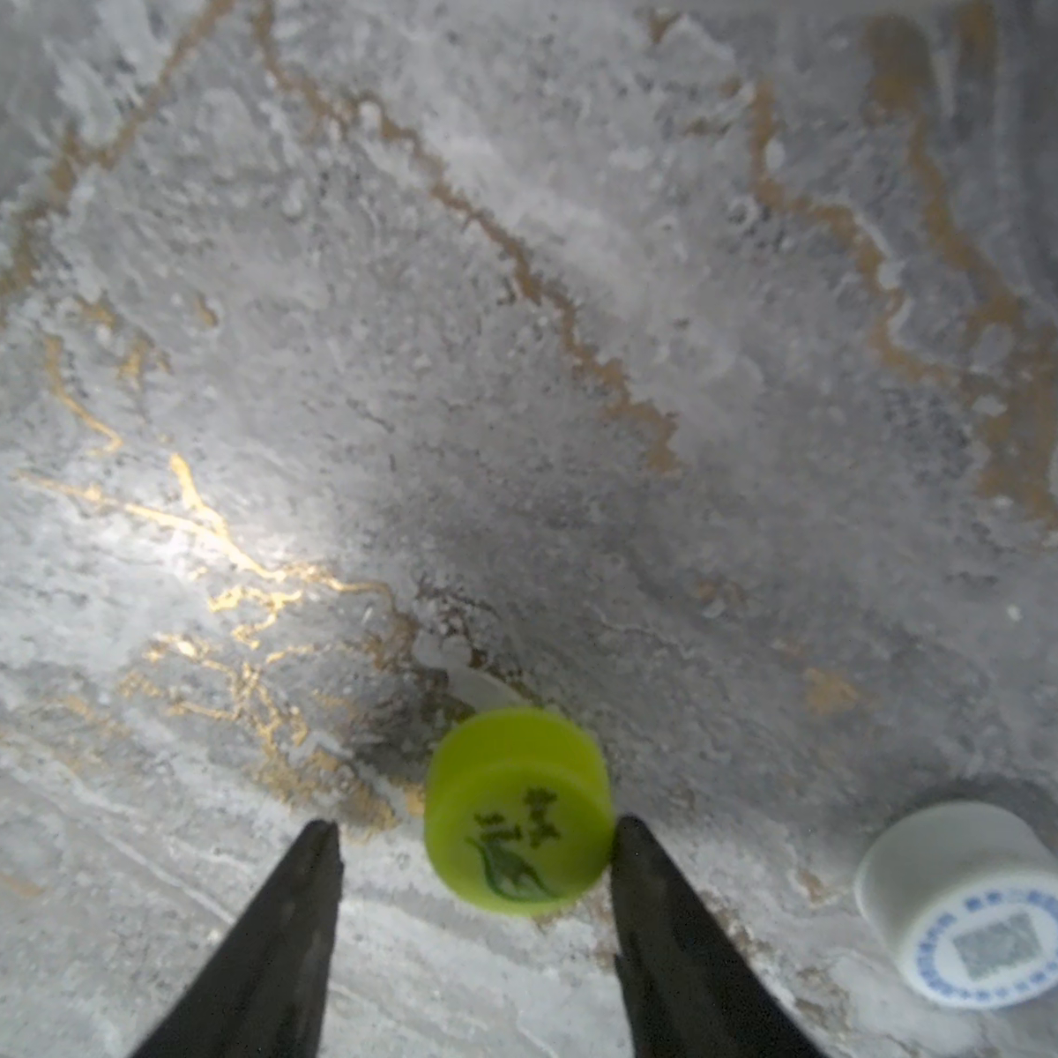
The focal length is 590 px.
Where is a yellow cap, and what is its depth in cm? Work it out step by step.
Location: (517, 777)
Endpoints: (426, 811), (613, 811)
Apparent size = 613 - 426 = 187 px
True size ~ 2.8 cm
Depth = focal length * true size / apparent size = 590 * 2.8 / 187 = 8.8 cm
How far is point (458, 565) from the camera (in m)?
0.087
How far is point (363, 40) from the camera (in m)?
0.066
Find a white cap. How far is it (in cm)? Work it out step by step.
Location: (982, 920)
Endpoints: (898, 967), (1044, 848)
Apparent size = sqrt((1044 - 898)**2 + (967 - 848)**2) = 188 px
True size ~ 2.8 cm
Depth = focal length * true size / apparent size = 590 * 2.8 / 188 = 8.8 cm
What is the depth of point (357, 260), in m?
0.074
